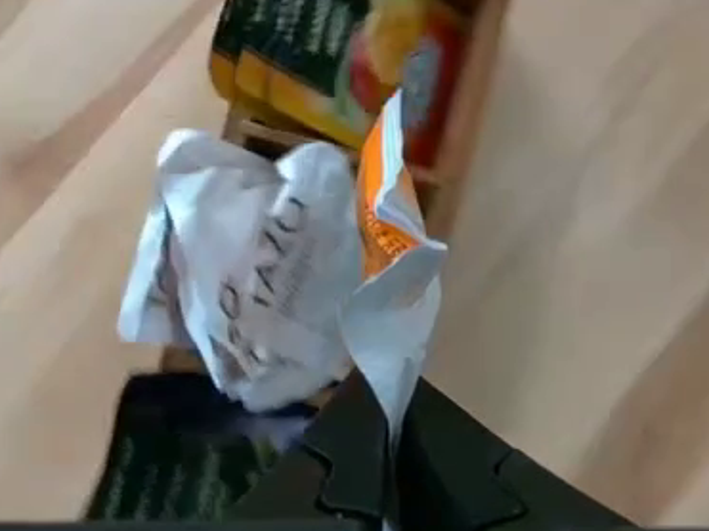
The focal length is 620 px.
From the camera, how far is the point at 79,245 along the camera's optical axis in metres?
0.24

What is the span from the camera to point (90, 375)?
0.24m

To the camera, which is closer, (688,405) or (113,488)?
(113,488)

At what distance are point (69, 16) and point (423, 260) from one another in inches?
8.77

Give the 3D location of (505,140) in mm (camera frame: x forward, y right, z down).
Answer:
(252, 60, -50)

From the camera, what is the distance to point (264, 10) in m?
0.19

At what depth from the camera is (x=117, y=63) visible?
25.1cm

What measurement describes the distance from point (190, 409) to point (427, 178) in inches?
4.05

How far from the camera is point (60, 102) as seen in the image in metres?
0.25

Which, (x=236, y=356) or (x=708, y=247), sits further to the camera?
(x=708, y=247)

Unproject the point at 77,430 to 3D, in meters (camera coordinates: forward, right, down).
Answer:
(0.239, -0.110, 0.065)

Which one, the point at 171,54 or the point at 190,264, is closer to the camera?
the point at 190,264

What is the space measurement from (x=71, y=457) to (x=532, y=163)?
21.7 centimetres

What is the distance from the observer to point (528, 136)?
0.25 meters

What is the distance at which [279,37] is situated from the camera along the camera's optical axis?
7.62 inches

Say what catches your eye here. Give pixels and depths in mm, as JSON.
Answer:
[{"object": "white-and-orange tea sachet", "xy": [388, 272], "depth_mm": 97}]

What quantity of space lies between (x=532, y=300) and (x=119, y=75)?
18.9 centimetres

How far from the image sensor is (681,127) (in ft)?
0.83
